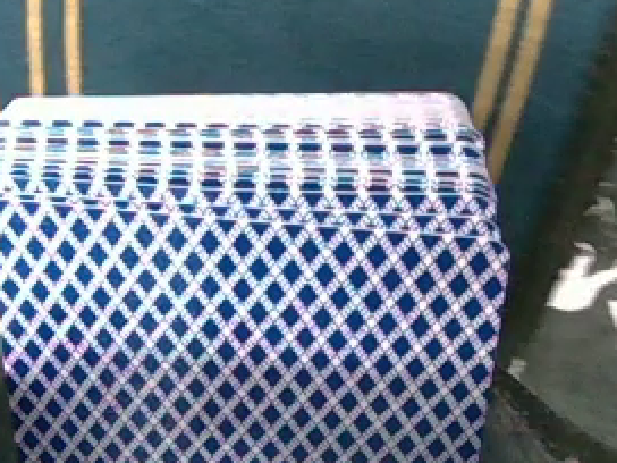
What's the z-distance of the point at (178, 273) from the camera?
11.8 cm or so.
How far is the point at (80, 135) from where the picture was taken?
12.2 cm.
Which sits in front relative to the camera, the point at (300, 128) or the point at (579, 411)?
The point at (300, 128), by the look of it.
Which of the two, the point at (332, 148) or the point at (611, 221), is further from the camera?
The point at (611, 221) is further away.
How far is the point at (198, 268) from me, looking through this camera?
Close to 11.8 cm.
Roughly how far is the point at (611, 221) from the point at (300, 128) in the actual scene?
That's roughly 7.3 cm.
